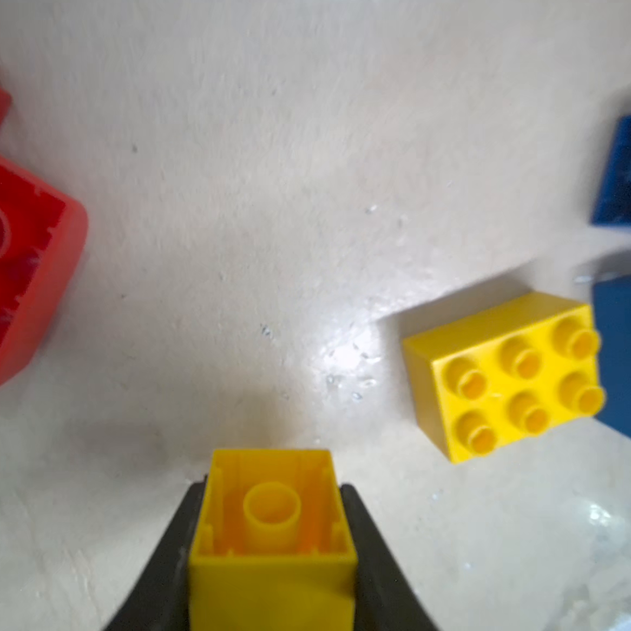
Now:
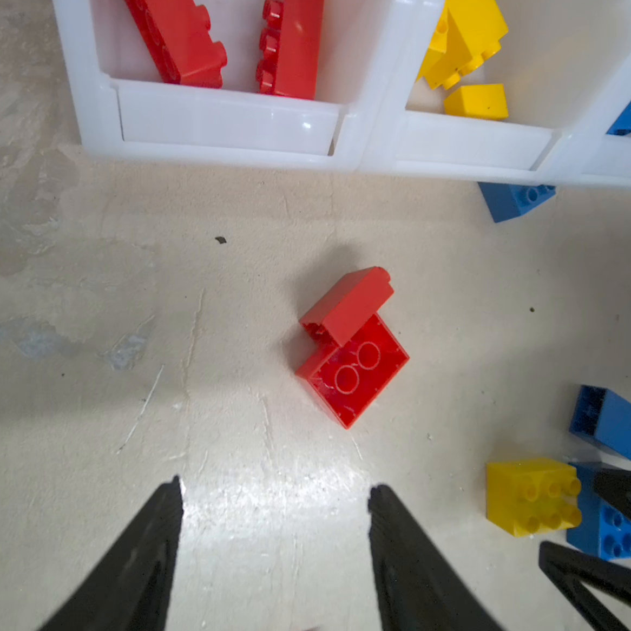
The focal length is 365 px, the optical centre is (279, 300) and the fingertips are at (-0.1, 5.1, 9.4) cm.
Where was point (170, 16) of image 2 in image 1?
out of view
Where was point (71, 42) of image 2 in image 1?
out of view
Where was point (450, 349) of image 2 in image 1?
[268, 143]
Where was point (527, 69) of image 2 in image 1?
out of view
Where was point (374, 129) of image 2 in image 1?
out of view
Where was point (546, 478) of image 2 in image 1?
[508, 348]
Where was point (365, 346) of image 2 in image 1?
out of view
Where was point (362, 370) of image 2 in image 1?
out of view
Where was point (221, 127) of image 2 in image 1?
out of view
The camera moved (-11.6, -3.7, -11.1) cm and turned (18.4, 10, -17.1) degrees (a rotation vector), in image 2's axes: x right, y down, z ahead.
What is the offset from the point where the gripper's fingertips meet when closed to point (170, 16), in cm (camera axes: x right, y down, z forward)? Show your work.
Match in image 1: out of view, so can't triangulate
Estimated depth: about 15.2 cm
Right of the camera: about -4.5 cm
Down from the camera: about -11.1 cm
Offset = (right, down, depth) - fingertips = (-4.5, -11.1, 15.2) - (-0.1, 5.1, 9.4) = (-4.4, -16.2, 5.8) cm
Would closing now pinch that exact spot? no
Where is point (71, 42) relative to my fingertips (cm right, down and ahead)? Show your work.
Match in image 1: out of view, so can't triangulate
Estimated depth: about 12.0 cm
Right of the camera: about -6.8 cm
Down from the camera: about -7.9 cm
Offset = (right, down, depth) - fingertips = (-6.8, -7.9, 12.0) - (-0.1, 5.1, 9.4) = (-6.7, -13.0, 2.6) cm
Would closing now pinch that exact spot? no
